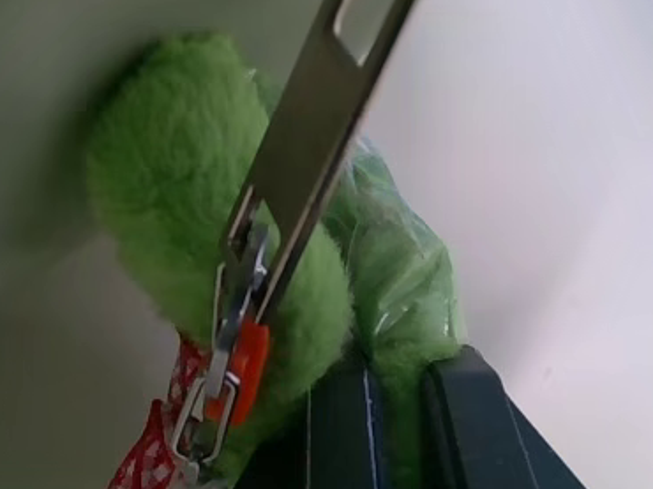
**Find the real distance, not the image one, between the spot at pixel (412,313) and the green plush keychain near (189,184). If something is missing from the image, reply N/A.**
about 2.8 cm

